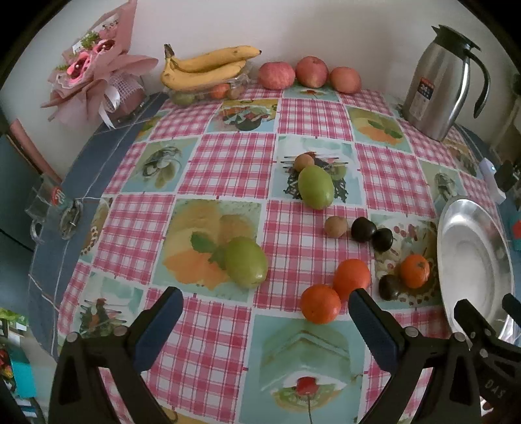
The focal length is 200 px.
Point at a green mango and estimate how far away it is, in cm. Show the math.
Pixel: (315, 184)
Endpoints: (299, 192), (332, 182)
Span in pixels = √((332 − 299)² + (192 − 182)²) = 34 px
Actual span ≈ 3.7 cm
Depth = focal length × actual span / span in pixels = 200 × 3.7 / 34 = 21.8 cm
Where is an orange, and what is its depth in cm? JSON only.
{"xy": [321, 305], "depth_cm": 15.3}
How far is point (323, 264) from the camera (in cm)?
19.8
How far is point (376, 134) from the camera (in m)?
0.278
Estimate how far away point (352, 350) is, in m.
0.156
